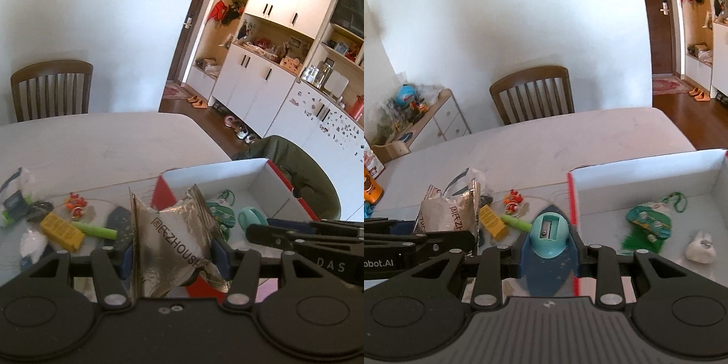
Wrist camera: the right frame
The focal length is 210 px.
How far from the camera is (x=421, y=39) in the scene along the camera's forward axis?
37.15 inches

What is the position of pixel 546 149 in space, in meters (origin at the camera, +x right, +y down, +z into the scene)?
(0.001, -0.083, 0.546)

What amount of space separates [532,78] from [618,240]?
40.63 inches

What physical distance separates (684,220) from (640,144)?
9.04 inches

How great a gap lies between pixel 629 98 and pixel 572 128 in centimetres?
92.0

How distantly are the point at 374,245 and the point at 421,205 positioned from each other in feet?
0.297

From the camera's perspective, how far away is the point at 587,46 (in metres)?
1.045

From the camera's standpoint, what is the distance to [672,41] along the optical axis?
2.093 meters

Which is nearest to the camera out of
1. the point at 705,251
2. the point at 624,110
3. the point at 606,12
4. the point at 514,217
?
the point at 705,251

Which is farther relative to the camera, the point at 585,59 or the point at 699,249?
the point at 585,59

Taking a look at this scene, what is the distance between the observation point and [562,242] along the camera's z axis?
135mm

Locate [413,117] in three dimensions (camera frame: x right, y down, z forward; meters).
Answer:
(-0.761, -0.376, 1.029)

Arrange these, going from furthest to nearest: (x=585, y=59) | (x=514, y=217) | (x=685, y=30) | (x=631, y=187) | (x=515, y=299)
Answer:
(x=685, y=30), (x=585, y=59), (x=514, y=217), (x=631, y=187), (x=515, y=299)

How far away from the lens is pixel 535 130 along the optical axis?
24.57 inches

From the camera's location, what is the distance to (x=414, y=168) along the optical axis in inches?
26.78

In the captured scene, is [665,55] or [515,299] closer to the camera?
[515,299]

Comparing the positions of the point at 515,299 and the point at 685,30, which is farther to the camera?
the point at 685,30

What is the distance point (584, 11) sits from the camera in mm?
890

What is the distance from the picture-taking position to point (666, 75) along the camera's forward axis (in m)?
2.468

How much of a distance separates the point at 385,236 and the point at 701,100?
109.04 inches

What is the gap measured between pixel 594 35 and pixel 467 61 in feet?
2.500

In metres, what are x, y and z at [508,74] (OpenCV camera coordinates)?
(-0.227, -0.654, 1.173)

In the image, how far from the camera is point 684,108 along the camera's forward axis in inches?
72.61
